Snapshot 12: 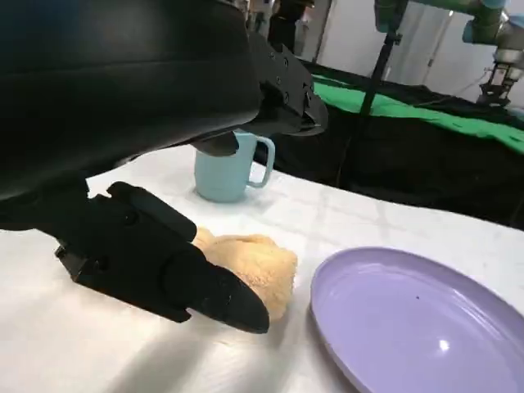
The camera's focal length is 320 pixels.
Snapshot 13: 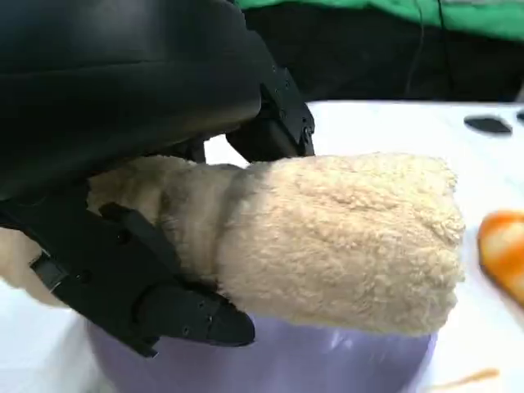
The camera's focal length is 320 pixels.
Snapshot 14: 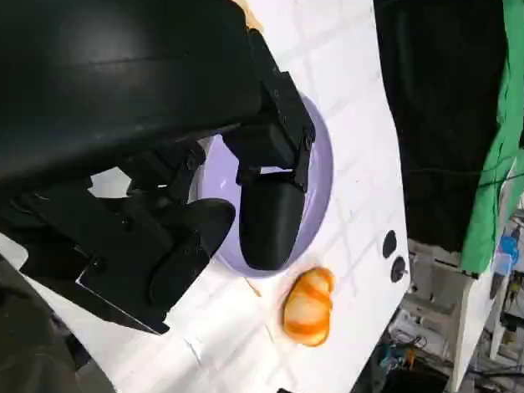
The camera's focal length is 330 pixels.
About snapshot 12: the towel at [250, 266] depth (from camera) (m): 0.231
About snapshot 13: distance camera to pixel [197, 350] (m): 0.167
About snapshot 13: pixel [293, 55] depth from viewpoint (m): 0.749
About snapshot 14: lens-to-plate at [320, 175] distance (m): 0.405
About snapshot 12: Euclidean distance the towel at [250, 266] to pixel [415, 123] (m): 0.740
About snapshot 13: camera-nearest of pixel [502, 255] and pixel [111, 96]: pixel [111, 96]
